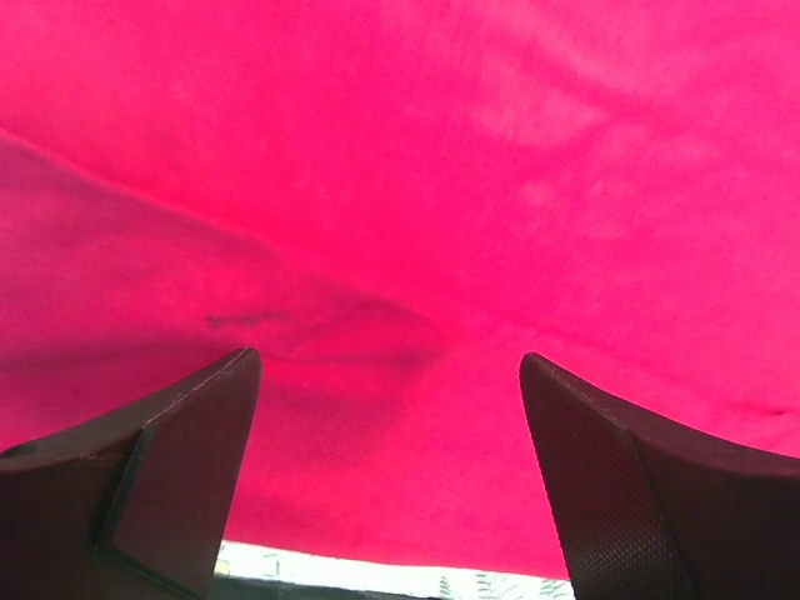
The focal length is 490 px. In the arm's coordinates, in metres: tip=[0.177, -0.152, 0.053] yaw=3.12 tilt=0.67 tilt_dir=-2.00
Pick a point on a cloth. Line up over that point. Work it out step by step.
Cloth: at (398, 196)
Where the gripper would land: (359, 331)
Error right in the image ~ 0.014 m
Error up in the image ~ 0.047 m
Image right, in the arm's axes = (cos(yaw), sin(yaw)) = (cos(3.12), sin(3.12)) = (-1.000, 0.022)
Image up, in the arm's axes = (-sin(yaw), cos(yaw)) = (-0.022, -1.000)
Move = error right * image right + error up * image up = 0.014 * (-1.000, 0.022) + 0.047 * (-0.022, -1.000) = (-0.015, -0.047) m
Goal = tip + move = (0.177, -0.152) + (-0.015, -0.047) = (0.162, -0.199) m
Length of the move = sqrt((-0.015)**2 + (-0.047)**2) = 0.049 m
Lined up before moving (within 0.02 m)? 0.049 >= 0.02, so no
